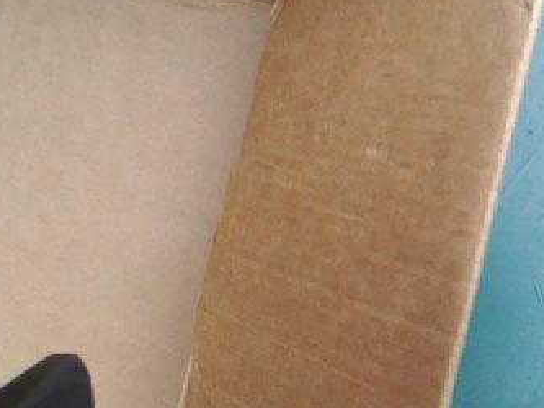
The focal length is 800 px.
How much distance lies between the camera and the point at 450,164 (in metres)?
0.18

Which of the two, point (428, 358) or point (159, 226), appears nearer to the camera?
point (428, 358)

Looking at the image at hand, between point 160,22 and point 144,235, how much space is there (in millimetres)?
79

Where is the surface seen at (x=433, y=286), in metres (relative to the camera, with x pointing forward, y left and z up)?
(0.172, -0.035, -0.018)

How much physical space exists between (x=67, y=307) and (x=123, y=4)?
0.372ft

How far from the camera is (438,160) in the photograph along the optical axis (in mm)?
179

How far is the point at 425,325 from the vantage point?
0.563 ft

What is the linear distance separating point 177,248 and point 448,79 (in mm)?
146

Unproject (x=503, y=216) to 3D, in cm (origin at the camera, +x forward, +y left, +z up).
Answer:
(27.9, -8.2, -0.4)

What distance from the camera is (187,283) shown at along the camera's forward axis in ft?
0.98

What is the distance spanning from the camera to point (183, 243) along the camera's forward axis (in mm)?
298

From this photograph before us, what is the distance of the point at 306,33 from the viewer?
232mm

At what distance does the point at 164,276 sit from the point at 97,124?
2.41 inches

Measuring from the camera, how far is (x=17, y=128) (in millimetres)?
309

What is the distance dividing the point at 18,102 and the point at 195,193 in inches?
2.92

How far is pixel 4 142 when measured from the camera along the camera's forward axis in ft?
1.02

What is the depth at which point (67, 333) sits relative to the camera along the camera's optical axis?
0.30 metres

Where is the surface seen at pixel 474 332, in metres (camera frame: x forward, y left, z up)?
(0.280, -0.071, -0.045)

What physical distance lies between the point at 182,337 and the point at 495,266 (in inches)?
4.55

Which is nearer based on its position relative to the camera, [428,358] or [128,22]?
[428,358]
